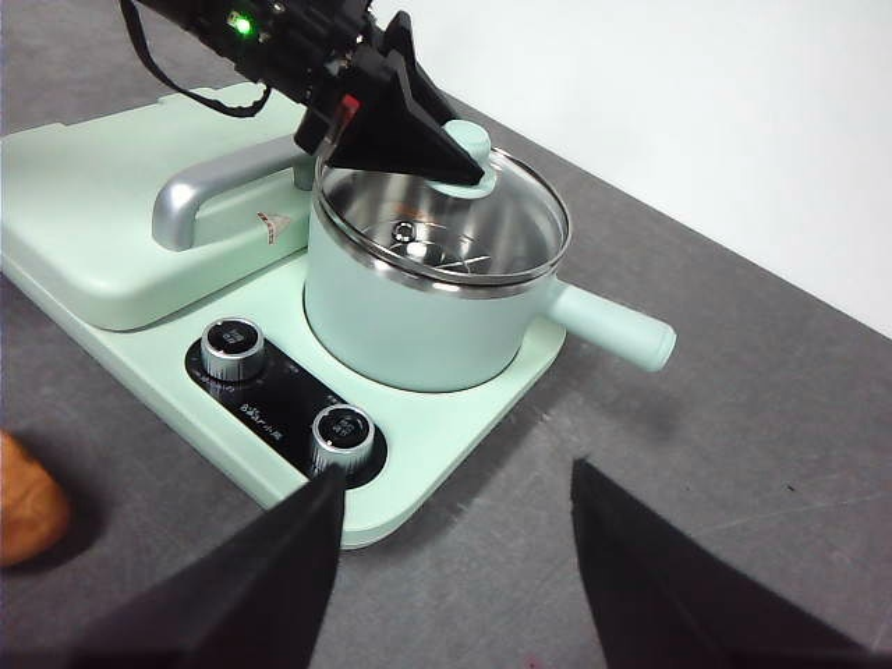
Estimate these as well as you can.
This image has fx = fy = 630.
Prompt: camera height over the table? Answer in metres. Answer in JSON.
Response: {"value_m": 0.350}

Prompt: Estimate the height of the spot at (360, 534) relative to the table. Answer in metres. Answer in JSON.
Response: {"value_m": 0.050}

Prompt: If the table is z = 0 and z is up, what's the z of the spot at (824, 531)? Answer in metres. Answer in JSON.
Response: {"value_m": 0.000}

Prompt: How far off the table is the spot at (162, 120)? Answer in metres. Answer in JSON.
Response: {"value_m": 0.089}

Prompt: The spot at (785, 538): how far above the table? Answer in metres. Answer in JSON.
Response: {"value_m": 0.000}

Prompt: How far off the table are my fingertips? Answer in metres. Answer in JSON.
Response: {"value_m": 0.246}

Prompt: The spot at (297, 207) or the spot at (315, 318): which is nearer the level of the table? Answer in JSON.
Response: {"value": "spot at (315, 318)"}

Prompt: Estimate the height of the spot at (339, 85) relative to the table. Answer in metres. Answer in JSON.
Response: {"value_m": 0.204}

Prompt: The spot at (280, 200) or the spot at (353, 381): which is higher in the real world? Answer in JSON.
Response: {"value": "spot at (280, 200)"}

